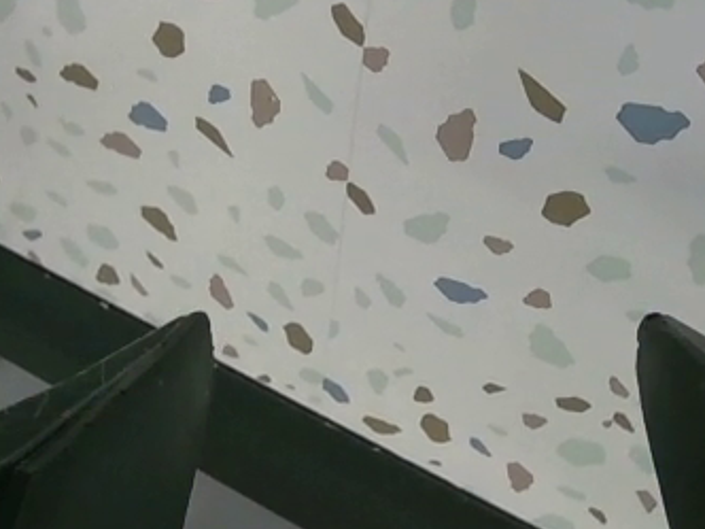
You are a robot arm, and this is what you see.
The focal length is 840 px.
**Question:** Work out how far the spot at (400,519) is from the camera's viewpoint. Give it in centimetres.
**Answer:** It's about 42 cm away.

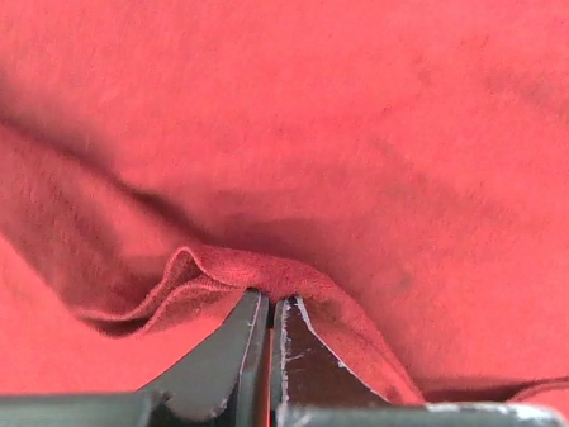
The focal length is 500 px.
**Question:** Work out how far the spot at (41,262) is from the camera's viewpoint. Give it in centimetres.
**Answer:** It's about 15 cm away.

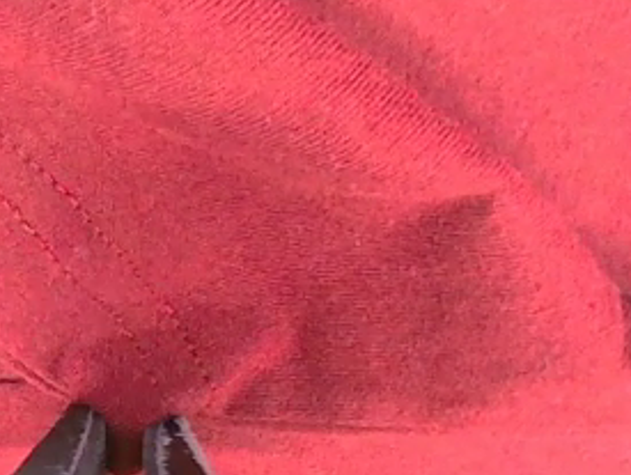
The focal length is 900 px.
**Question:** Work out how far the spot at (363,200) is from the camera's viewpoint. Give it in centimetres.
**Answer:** It's about 12 cm away.

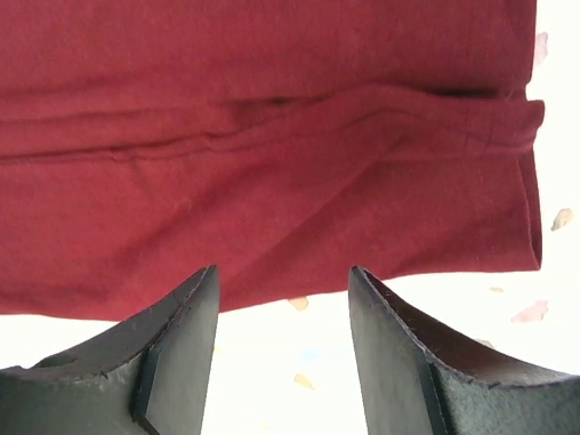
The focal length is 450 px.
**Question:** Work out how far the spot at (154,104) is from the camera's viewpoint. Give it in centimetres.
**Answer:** It's about 20 cm away.

